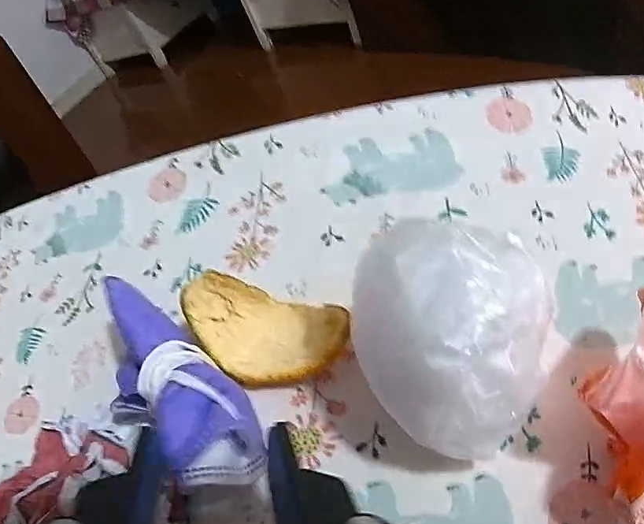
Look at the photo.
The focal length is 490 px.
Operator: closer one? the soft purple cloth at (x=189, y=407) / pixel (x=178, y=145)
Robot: soft purple cloth at (x=189, y=407)
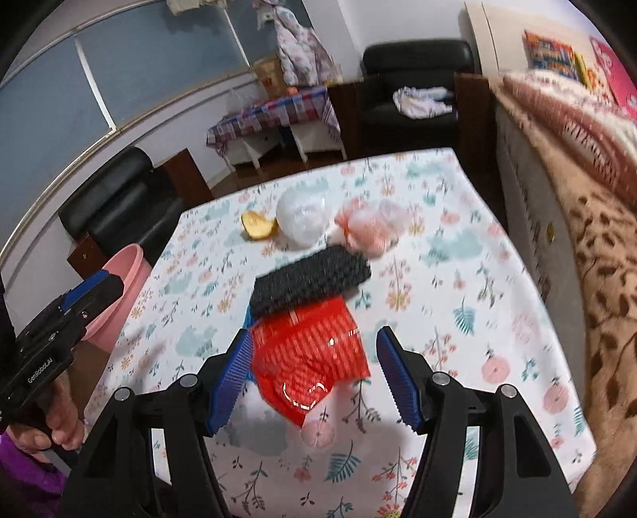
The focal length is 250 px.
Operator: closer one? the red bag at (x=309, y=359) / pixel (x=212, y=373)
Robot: pixel (x=212, y=373)
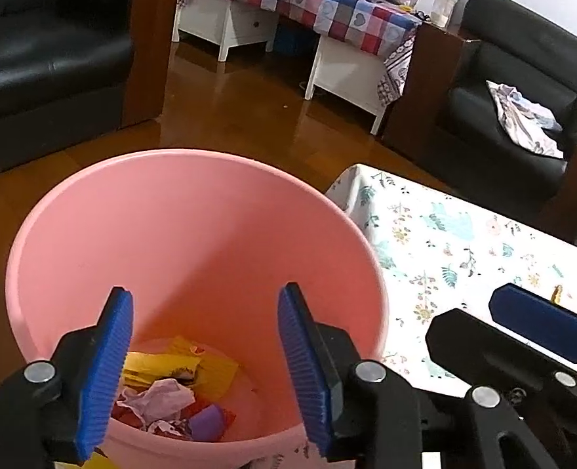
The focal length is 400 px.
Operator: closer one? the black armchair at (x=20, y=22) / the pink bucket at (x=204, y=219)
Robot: pink bucket
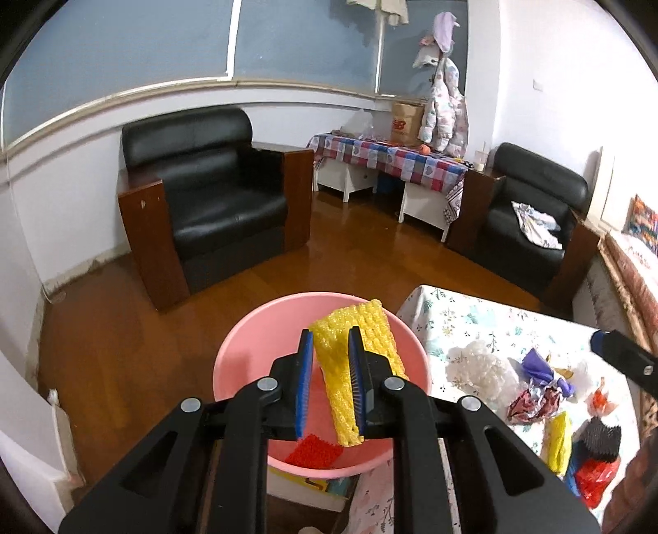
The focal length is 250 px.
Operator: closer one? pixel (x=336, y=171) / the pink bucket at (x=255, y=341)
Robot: pink bucket at (x=255, y=341)
